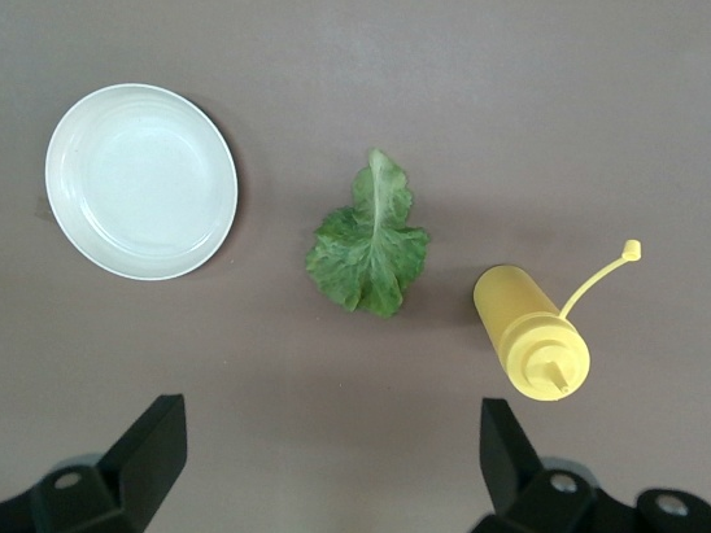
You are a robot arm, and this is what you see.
(1) How far from the tips of my gripper is the yellow squeeze bottle?
[a] 7.1 cm
[b] 13.1 cm
[c] 24.2 cm
[d] 44.5 cm
Solution: [c]
(2) How far into the scene is the leaf, counting from the camera?
[a] 28.6 cm
[b] 170.2 cm
[c] 93.9 cm
[d] 51.8 cm
Solution: [d]
(3) Compute the lateral displacement of the leaf from the center of the fingertips.
Solution: right 0.6 cm
